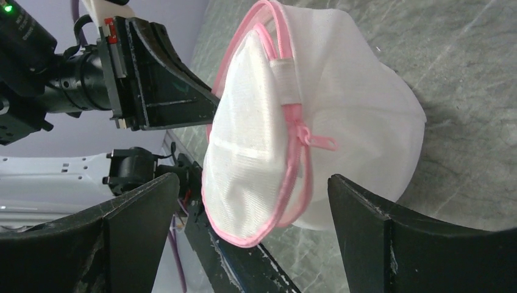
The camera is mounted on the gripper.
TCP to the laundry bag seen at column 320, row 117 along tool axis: 22 mm
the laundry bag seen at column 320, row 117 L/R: right
